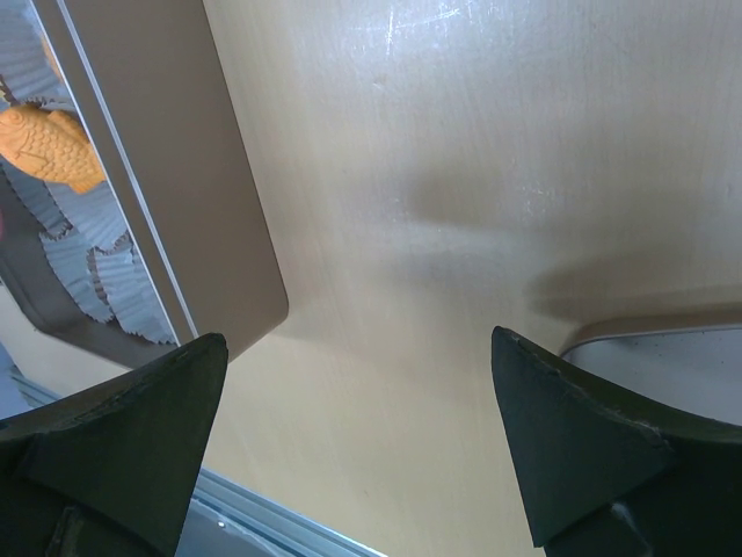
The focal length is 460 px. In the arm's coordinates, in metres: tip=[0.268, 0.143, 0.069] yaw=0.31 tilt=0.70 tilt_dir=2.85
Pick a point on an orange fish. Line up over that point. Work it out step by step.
Orange fish: pixel (44, 144)
Where the gripper would land: (419, 289)
Offset right in the picture ~ -0.181 m
Offset up in the picture ~ 0.044 m
Picture right, in the arm's axes = (cos(yaw), sin(yaw)) = (cos(0.31), sin(0.31)) = (0.952, 0.305)
Picture up, in the arm's axes = (-sin(yaw), cos(yaw)) = (-0.305, 0.952)
Move = offset right * picture right + offset up * picture up = -0.181 * (0.952, 0.305) + 0.044 * (-0.305, 0.952) = (-0.186, -0.013) m
Goal = tip + move = (0.268, 0.143) + (-0.186, -0.013) = (0.082, 0.130) m
Distance to move = sqrt((-0.186)**2 + (-0.013)**2) = 0.186 m
Lined up before the move (within 0.02 m)? 0.186 >= 0.02, so no
